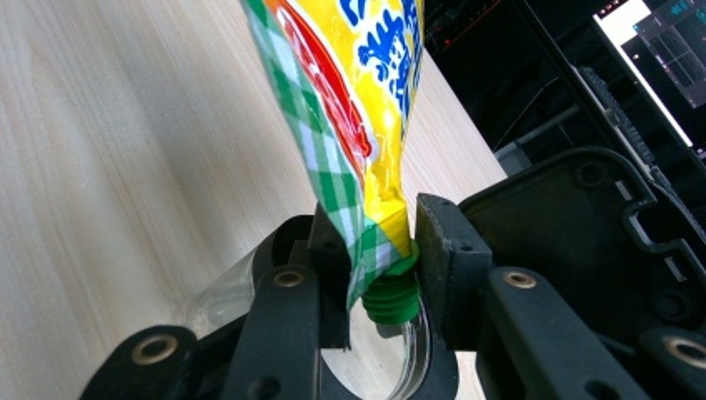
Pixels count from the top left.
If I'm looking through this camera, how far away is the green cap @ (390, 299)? 96 millimetres or so.
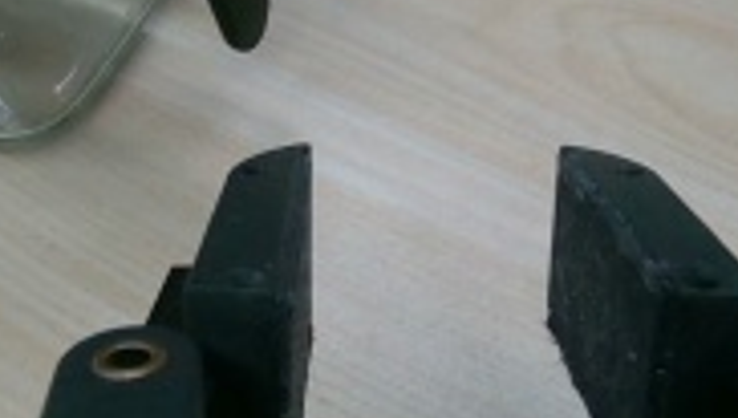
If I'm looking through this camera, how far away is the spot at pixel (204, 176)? 180 millimetres or so.
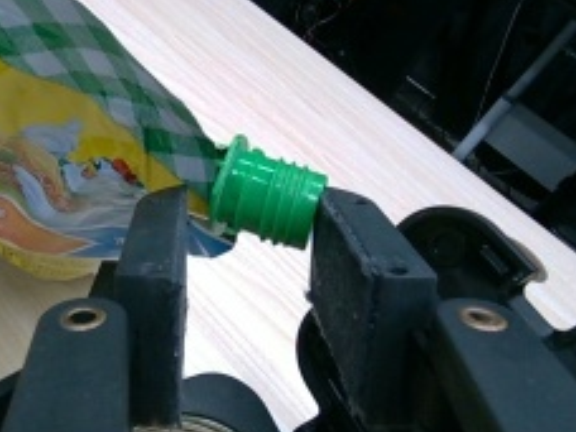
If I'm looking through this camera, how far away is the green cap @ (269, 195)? 112 millimetres or so.
